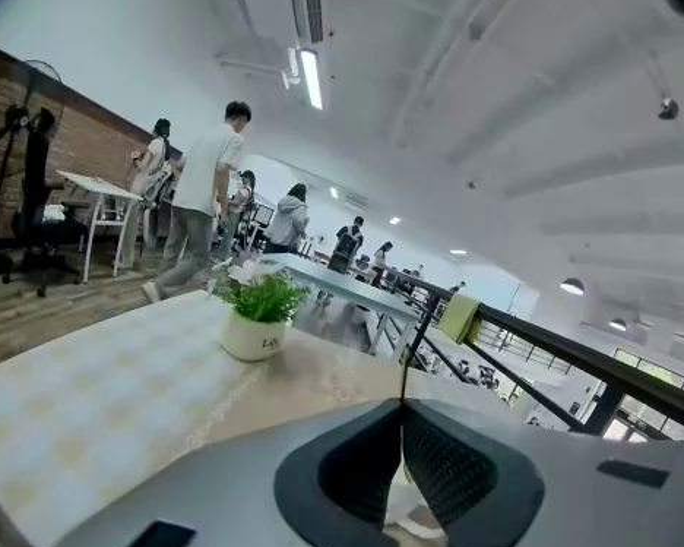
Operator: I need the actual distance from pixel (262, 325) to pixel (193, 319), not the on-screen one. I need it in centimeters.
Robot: 17.5 centimeters
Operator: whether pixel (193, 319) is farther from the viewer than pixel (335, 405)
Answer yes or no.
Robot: yes
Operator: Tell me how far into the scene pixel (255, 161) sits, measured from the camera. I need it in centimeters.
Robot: 393.5 centimeters
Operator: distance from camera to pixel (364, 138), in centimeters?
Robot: 360.2 centimeters
